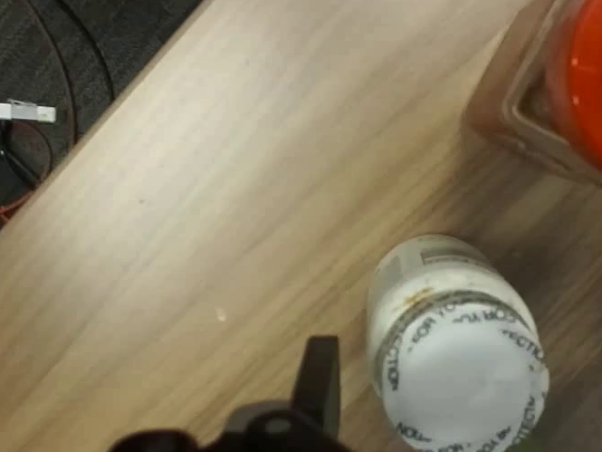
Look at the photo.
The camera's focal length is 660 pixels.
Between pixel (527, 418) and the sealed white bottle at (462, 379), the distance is nineteen millimetres.
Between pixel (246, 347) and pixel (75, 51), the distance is one thousand two hundred nineteen millimetres.
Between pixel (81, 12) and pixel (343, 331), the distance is one thousand two hundred thirty-seven millimetres.
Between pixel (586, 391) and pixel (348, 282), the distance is ninety-seven millimetres.
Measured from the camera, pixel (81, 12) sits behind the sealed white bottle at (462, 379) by one thousand one hundred seventy-four millimetres.
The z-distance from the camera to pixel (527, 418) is one hundred forty-nine millimetres.
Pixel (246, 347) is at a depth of two hundred forty-two millimetres.
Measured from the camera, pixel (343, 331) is two hundred thirty-seven millimetres away.
